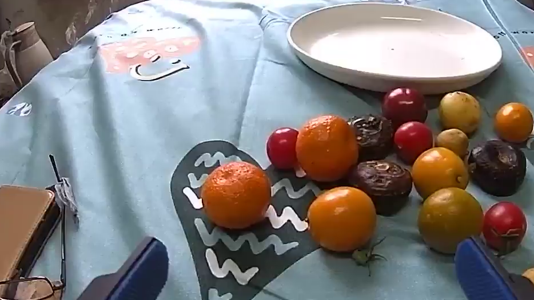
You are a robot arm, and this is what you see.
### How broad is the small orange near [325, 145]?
approx. 42 millimeters

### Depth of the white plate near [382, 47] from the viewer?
approx. 429 millimeters

